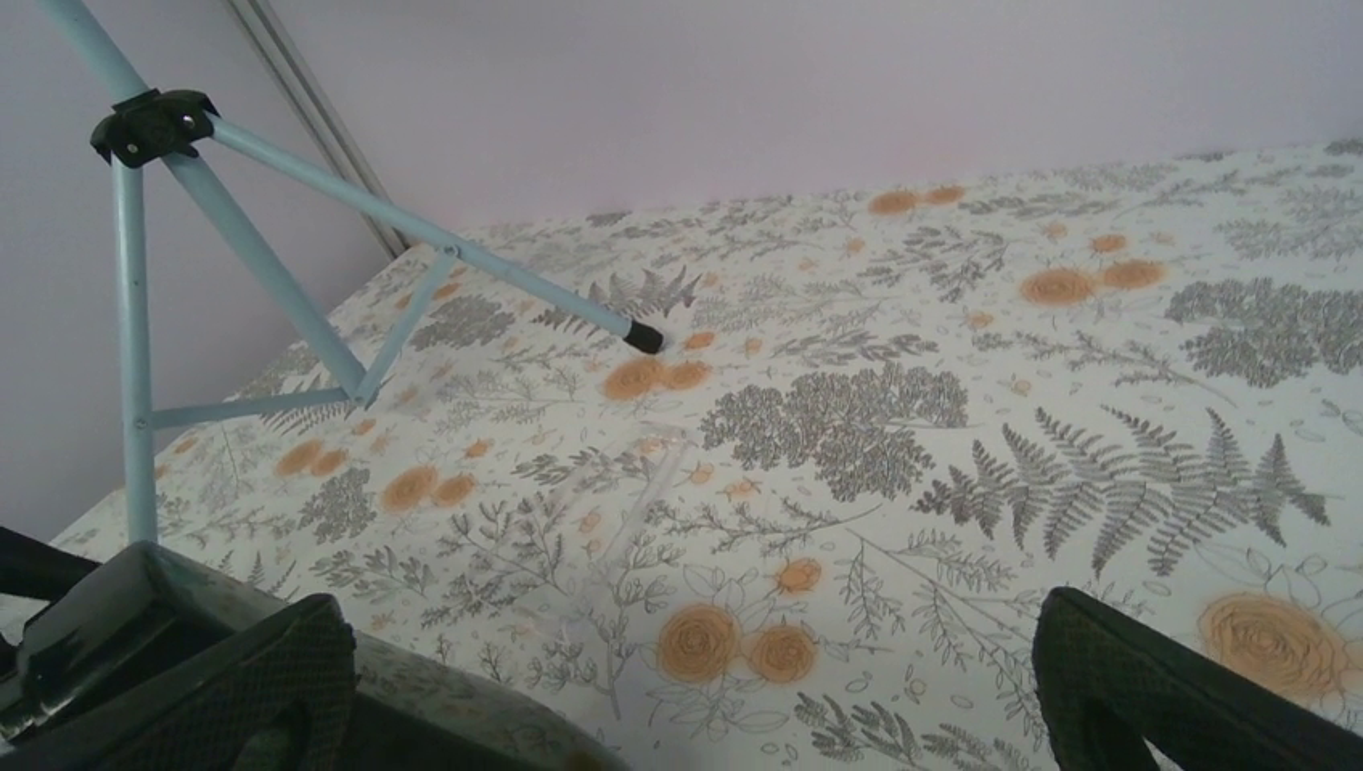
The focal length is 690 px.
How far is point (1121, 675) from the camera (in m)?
0.08
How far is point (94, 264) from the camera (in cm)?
63.5
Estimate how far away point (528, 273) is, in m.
0.47
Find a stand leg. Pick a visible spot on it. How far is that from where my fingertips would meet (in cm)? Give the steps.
Where the fingertips would meet: pixel (698, 637), depth: about 9.5 cm
Stand leg: pixel (196, 177), depth: about 40.3 cm
Ahead = object depth - fingertip depth = 40.3 - 9.5 = 30.8 cm
Right of the fingertips: about -29.0 cm
Down from the fingertips: about -16.0 cm
Total distance = sqrt(ahead^2 + right^2 + down^2) = sqrt(30.8^2 + (-29.0)^2 + (-16.0)^2) = 45.2 cm
